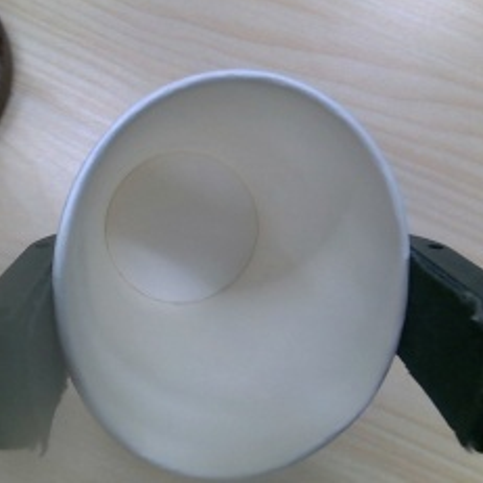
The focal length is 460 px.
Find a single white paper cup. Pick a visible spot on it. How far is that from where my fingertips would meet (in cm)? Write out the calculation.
Where the fingertips would meet: pixel (227, 266), depth: about 11.2 cm
Single white paper cup: pixel (231, 264), depth: about 14.9 cm
Forward = object depth - fingertip depth = 14.9 - 11.2 = 3.7 cm
Right of the fingertips: about 0.4 cm
Down from the fingertips: about 0.2 cm
Total distance = sqrt(forward^2 + right^2 + down^2) = sqrt(3.7^2 + 0.4^2 + 0.2^2) = 3.7 cm
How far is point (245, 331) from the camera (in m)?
0.122
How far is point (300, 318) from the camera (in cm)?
11.3
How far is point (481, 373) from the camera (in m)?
0.069
